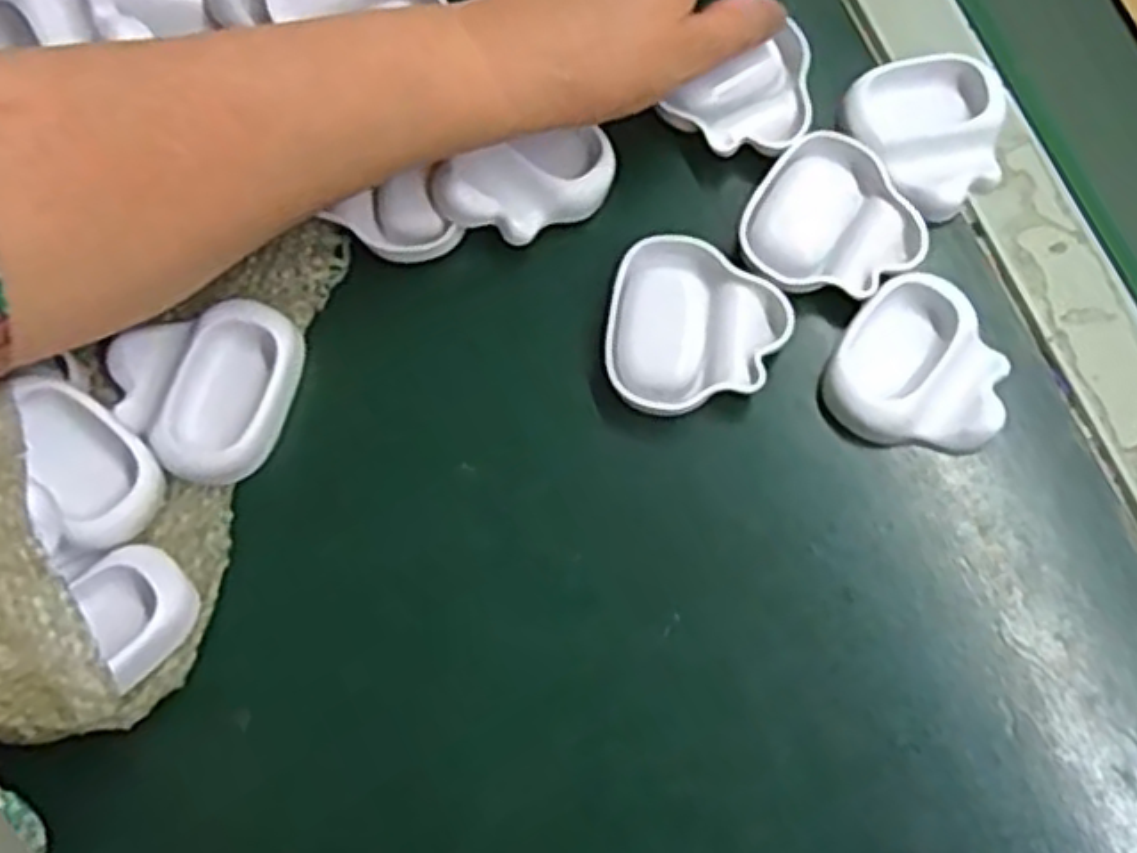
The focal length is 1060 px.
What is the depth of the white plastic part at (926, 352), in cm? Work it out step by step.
Edges: (826, 365), (1010, 365)
Real size ≈ 6.4 cm
Apparent size = 1010 - 826 = 184 px
Distance from the camera = focal length · real size / apparent size = 1060 · 6.4 / 184 = 36.9 cm
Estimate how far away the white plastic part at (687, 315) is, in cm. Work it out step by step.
Edges: (604, 327), (794, 326)
Real size ≈ 6.7 cm
Apparent size = √((794 - 604)² + (327 - 326)²) = 190 px
Distance from the camera = focal length · real size / apparent size = 1060 · 6.7 / 190 = 37.4 cm
